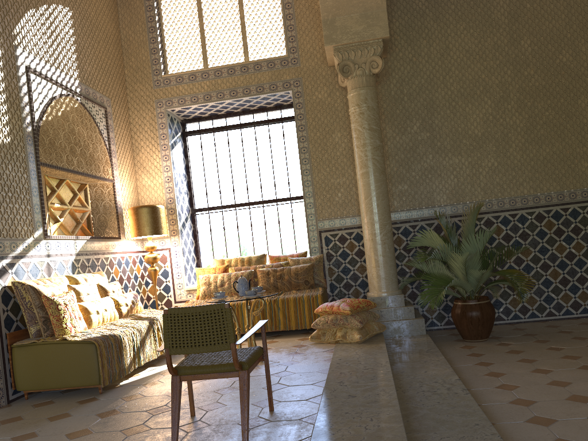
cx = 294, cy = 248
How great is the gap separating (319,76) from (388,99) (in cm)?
153

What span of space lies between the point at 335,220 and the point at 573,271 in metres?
4.82

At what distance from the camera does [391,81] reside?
1051 cm

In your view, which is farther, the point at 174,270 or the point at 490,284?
the point at 174,270

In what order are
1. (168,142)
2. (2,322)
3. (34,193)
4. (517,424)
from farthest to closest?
(168,142), (34,193), (2,322), (517,424)

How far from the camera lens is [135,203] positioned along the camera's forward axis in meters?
11.1

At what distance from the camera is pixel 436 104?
10.4 metres

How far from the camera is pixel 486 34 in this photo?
10250 mm

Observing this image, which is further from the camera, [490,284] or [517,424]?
[490,284]

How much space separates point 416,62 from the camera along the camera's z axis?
1045 cm

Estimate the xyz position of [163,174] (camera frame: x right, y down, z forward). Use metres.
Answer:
(-2.86, -1.63, 11.20)

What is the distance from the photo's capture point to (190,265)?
11.7 m

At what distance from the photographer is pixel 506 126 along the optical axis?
403 inches

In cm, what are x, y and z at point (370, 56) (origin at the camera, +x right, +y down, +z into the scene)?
(145, -363, 959)

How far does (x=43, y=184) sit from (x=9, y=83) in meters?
1.61

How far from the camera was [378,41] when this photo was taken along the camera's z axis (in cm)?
953

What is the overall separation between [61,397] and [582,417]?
6.17m

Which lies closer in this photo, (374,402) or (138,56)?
(374,402)

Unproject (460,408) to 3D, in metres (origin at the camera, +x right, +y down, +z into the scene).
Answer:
(1.69, 1.62, 5.17)

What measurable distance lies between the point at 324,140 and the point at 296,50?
2.03 m

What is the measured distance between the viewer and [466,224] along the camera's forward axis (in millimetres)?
9061

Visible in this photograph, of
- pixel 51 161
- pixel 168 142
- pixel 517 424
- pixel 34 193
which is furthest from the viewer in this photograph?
pixel 168 142

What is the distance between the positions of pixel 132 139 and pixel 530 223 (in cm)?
862
